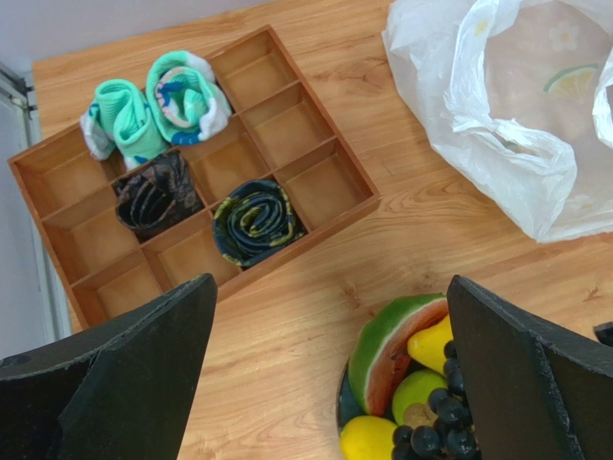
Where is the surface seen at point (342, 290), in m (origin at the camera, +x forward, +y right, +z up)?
(0.483, 0.043, -0.071)

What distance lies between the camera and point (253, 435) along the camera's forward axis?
0.455 meters

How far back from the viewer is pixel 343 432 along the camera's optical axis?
1.301 feet

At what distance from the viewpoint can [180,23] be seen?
0.578 m

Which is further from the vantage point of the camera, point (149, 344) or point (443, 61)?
point (443, 61)

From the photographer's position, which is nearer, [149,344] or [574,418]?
[574,418]

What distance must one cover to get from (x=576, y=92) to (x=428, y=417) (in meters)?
0.429

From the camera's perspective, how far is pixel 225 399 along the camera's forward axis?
465 millimetres

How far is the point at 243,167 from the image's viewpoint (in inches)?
20.54

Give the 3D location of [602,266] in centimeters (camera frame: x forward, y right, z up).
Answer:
(46.6, 35.2, -4.3)

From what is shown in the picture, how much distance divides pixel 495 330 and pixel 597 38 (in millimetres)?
554

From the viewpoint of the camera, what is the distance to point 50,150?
51.0 centimetres

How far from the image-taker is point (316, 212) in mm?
502

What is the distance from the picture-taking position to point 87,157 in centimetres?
54.0

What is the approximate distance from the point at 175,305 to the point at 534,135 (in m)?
0.344

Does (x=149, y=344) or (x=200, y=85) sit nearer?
(x=149, y=344)

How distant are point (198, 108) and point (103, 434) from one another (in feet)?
1.379
